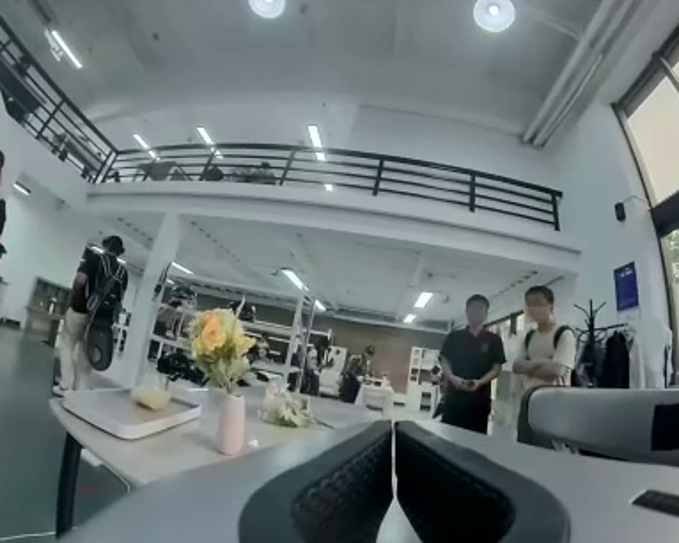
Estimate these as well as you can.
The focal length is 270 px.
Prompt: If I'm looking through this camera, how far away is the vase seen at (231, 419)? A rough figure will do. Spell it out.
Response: Forty-eight centimetres.

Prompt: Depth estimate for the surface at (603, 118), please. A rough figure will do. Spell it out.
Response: One hundred ninety-seven centimetres.

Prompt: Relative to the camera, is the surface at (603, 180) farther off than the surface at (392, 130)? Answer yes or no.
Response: No.

